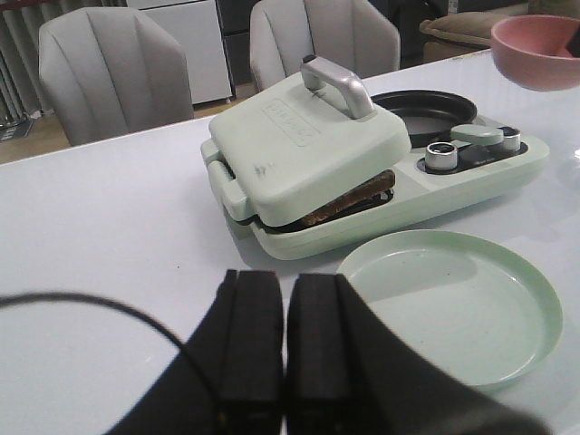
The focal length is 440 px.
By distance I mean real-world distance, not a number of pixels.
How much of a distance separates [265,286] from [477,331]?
314 millimetres

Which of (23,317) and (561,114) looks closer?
(23,317)

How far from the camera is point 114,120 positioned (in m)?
1.633

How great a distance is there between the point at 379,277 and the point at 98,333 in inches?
10.53

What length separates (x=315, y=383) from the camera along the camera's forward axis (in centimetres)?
7.7

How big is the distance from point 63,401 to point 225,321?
0.341 m

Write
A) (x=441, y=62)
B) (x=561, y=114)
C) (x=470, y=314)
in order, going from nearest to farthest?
(x=470, y=314) → (x=561, y=114) → (x=441, y=62)

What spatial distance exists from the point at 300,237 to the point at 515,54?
31.9 cm

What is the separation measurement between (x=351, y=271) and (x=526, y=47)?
1.246 feet

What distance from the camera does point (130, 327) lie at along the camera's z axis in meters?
0.417

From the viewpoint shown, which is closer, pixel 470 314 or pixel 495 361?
pixel 495 361

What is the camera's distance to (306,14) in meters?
1.400

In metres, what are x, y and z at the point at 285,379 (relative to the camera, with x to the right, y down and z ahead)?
(-0.001, 0.035, 0.087)

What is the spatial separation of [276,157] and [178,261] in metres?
0.166

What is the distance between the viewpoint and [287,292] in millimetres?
433

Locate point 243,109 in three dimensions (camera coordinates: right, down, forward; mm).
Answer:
(-61, -113, 569)

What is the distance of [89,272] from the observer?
49.8cm

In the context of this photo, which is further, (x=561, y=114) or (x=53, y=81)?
(x=53, y=81)

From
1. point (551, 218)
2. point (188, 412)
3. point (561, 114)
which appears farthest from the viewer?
point (561, 114)

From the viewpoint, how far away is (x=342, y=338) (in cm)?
8.9

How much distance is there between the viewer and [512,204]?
51.8 centimetres

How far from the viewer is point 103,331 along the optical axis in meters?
0.417

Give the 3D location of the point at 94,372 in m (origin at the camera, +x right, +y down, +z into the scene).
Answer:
(-0.164, 0.147, 0.375)
